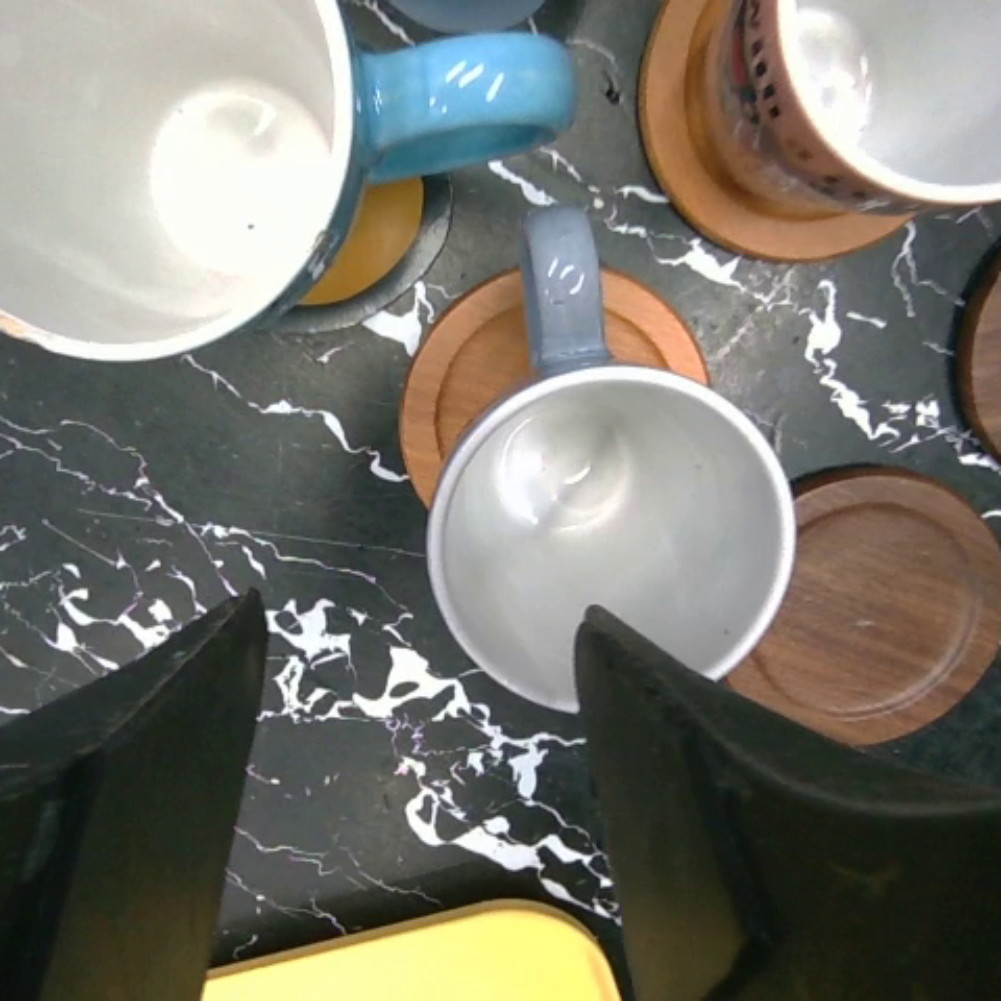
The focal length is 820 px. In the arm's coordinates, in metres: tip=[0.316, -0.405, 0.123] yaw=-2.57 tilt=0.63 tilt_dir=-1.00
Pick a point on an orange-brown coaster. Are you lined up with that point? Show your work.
Orange-brown coaster: at (470, 365)
Going straight down, the gripper lands at: (422, 492)
Offset right in the image ≈ 0.013 m
Offset up in the image ≈ 0.037 m
Image right, in the arm's axes = (cos(yaw), sin(yaw)) = (cos(-2.57), sin(-2.57)) = (-0.841, -0.541)
Image up, in the arm's axes = (-sin(yaw), cos(yaw)) = (0.541, -0.841)
Move = offset right * image right + offset up * image up = 0.013 * (-0.841, -0.541) + 0.037 * (0.541, -0.841) = (0.009, -0.038) m
Goal = tip + move = (0.316, -0.405) + (0.009, -0.038) = (0.325, -0.443) m
Length of the move = sqrt(0.009^2 + (-0.038)^2) = 0.039 m
Lined up (within 0.02 m)? 0.039 >= 0.02, so no
